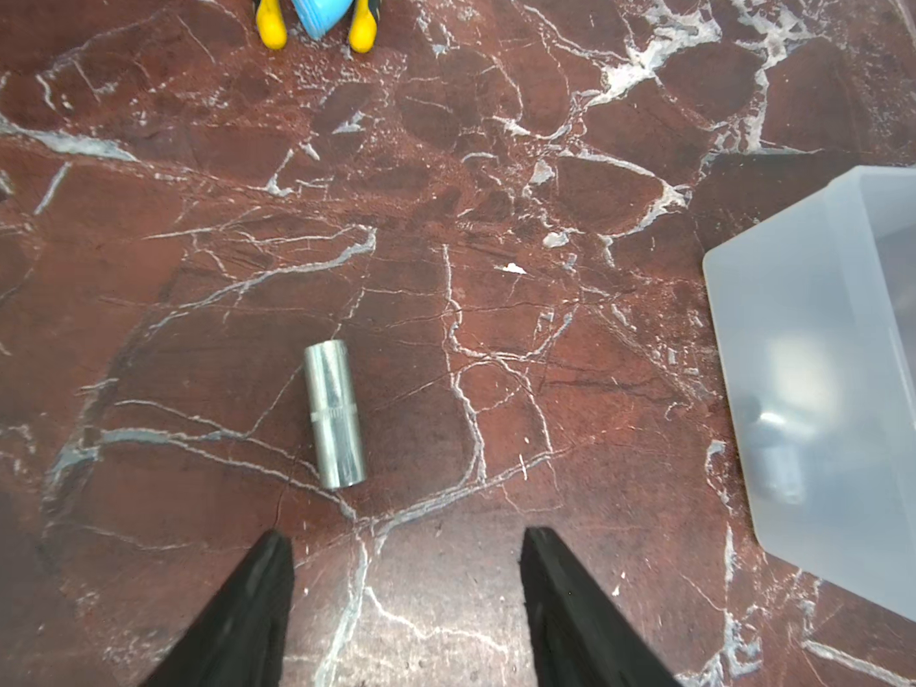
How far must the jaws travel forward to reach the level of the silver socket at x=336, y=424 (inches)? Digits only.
2.2

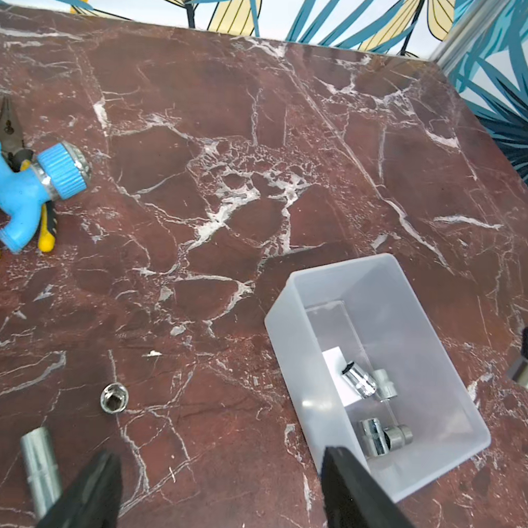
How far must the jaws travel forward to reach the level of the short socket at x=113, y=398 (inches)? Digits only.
4.7

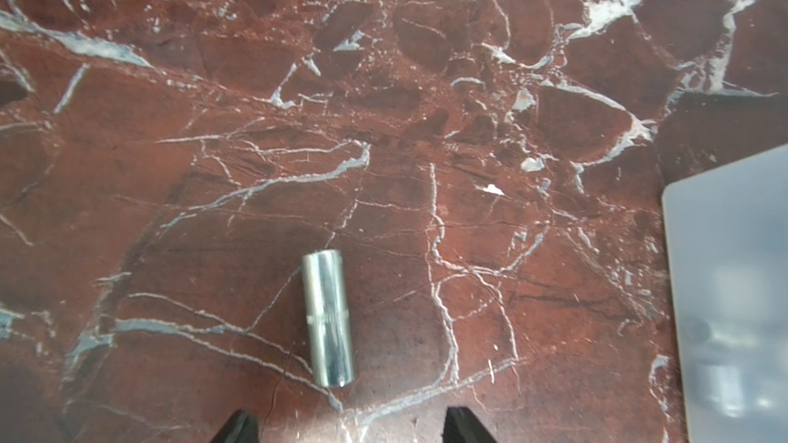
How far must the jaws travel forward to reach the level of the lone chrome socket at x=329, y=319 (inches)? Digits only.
1.6

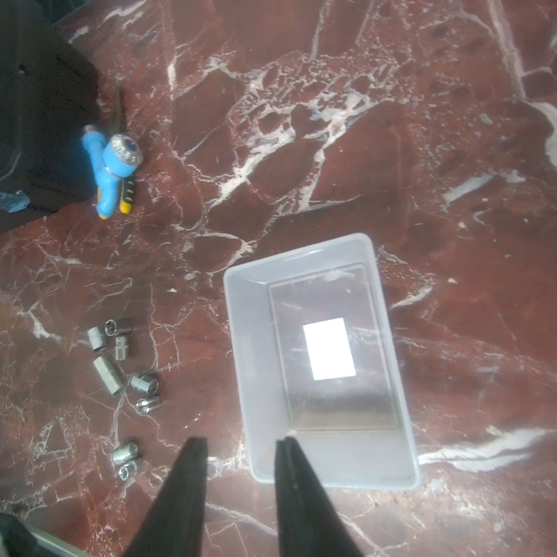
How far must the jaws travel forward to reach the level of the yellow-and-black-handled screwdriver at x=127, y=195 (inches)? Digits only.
12.6

